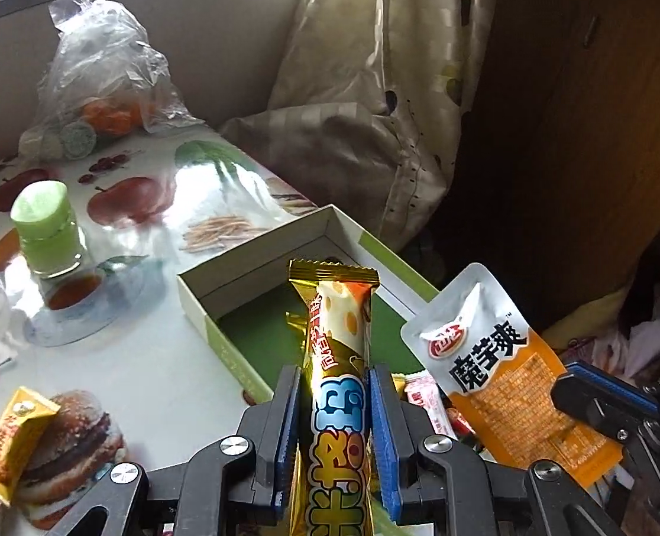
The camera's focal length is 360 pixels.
Estimate the distance from the camera to the point at [67, 180]. Give it in millimetres.
322
what depth is the point at [352, 29] at
Give it in millimetres.
586
Of the point at [194, 405] and the point at [268, 181], which has the smaller depth?
point at [194, 405]
